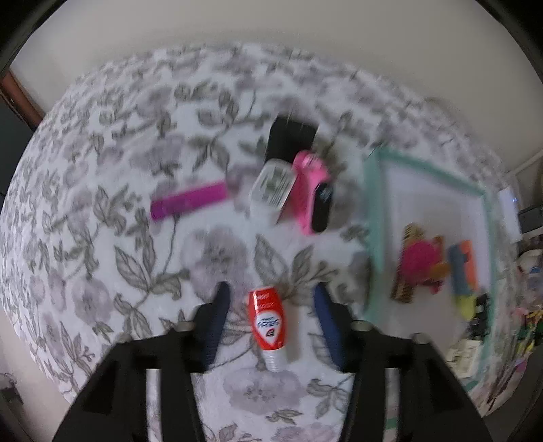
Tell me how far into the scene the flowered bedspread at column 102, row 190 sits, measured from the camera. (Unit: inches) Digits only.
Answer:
7.7
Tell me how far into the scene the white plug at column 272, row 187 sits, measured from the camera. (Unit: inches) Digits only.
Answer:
6.3
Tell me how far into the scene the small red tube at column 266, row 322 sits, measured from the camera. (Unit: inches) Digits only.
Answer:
5.9
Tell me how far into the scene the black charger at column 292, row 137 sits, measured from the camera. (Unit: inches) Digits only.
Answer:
6.3
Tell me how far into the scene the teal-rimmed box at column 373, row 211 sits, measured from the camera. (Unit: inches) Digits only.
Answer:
7.1
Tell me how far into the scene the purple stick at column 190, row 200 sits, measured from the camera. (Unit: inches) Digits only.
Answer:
7.4
